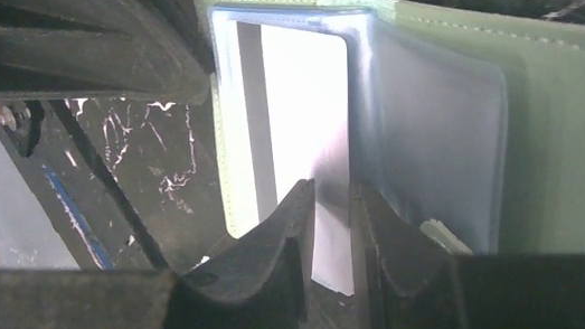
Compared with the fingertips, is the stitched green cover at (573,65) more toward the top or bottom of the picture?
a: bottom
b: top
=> b: top
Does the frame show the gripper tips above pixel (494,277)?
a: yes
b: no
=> a: yes
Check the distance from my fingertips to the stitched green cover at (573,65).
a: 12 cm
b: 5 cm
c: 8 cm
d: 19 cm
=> c: 8 cm
